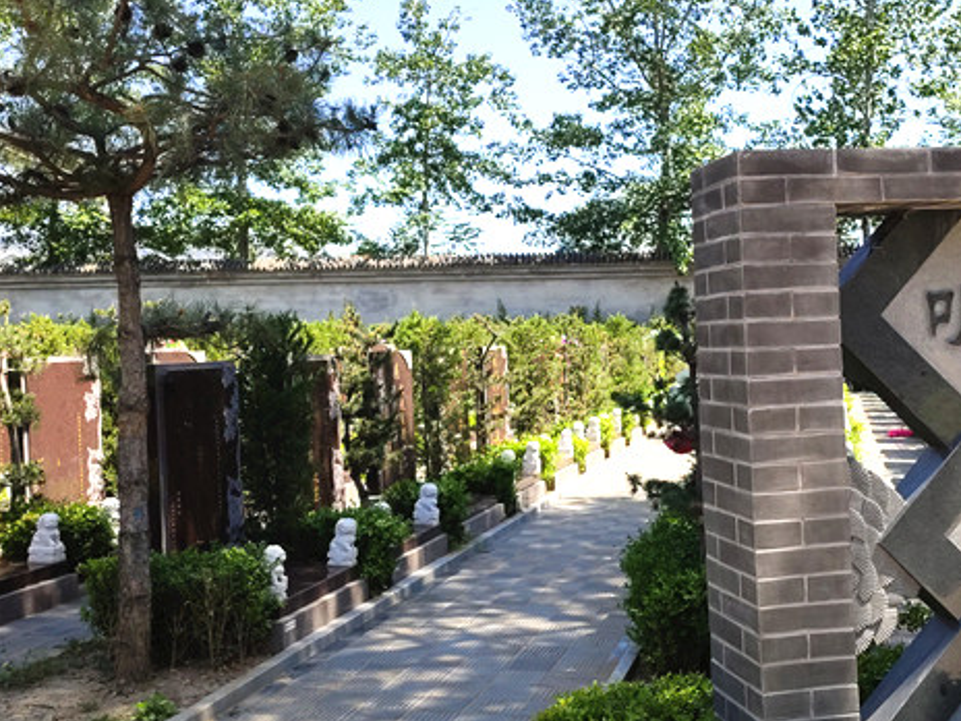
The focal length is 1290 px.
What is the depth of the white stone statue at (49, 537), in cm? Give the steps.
Endpoints: (46, 512), (46, 566)
Physical size ≈ 33.4 cm
Size in the image = 566 − 512 = 54 px
Depth = focal length × physical size ÷ size in the image = 1290 × 33.4 ÷ 54 = 797.9 cm
